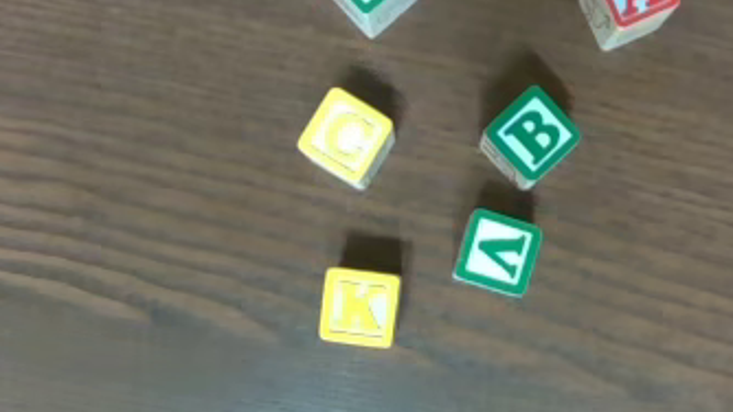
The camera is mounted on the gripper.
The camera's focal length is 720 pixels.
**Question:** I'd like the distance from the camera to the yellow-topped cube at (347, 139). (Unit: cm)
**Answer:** It's roughly 29.2 centimeters from the lens.

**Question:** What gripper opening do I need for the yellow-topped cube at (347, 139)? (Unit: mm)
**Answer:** Approximately 32 millimeters.

